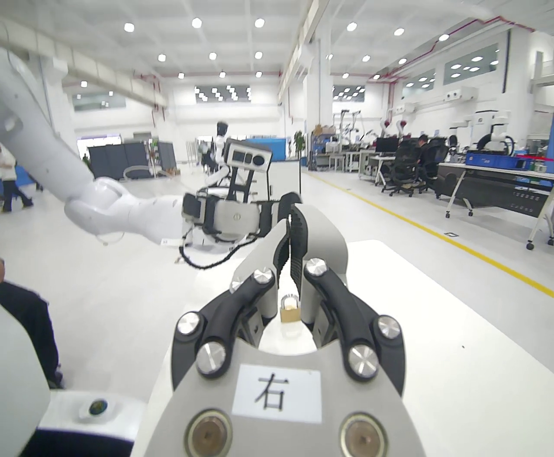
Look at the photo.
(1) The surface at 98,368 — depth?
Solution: About 1133 mm
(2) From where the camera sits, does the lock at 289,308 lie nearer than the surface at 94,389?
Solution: Yes
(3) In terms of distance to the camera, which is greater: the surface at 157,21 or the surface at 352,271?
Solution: The surface at 157,21
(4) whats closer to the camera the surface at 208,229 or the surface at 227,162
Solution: The surface at 208,229
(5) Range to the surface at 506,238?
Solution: About 2140 mm
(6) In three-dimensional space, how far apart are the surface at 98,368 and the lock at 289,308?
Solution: About 1517 mm
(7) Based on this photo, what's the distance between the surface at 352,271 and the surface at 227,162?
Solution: About 434 mm
